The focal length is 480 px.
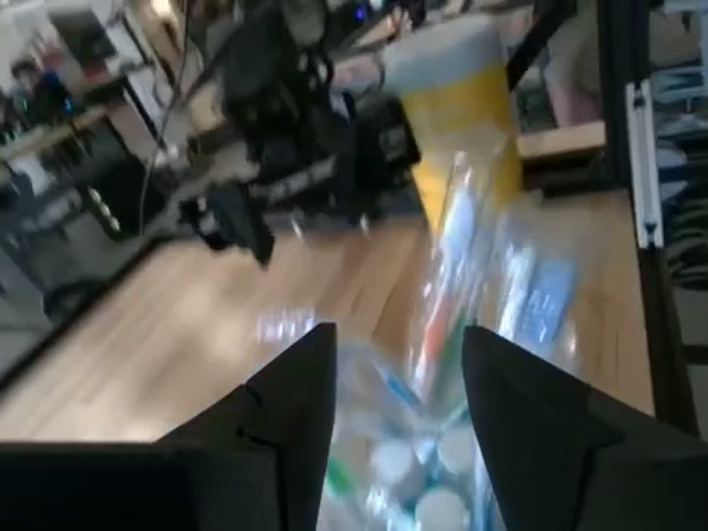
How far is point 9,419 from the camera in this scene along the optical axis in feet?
1.83

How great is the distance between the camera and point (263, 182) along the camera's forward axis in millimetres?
367

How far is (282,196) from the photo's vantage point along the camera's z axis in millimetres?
370

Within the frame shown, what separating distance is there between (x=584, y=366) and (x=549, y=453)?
326mm

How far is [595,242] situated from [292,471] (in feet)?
1.53

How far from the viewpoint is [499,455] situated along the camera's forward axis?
0.274 ft

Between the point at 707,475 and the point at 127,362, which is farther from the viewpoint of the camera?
the point at 127,362

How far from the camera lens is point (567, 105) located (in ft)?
6.66

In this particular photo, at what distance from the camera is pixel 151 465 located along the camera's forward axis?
35 millimetres

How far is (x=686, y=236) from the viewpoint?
543 millimetres

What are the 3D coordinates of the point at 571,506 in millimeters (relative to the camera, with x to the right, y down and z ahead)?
(28, 31, 61)

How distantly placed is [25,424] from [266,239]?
0.42m

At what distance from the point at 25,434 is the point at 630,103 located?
0.72 m

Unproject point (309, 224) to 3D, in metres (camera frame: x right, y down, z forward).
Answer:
(-0.067, -0.060, 0.712)

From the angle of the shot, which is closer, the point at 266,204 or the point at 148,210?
the point at 266,204

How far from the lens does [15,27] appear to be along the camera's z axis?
369.0 centimetres

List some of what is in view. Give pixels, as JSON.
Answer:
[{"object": "wrapped brushes", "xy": [460, 309]}]

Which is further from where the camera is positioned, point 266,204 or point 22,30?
point 22,30
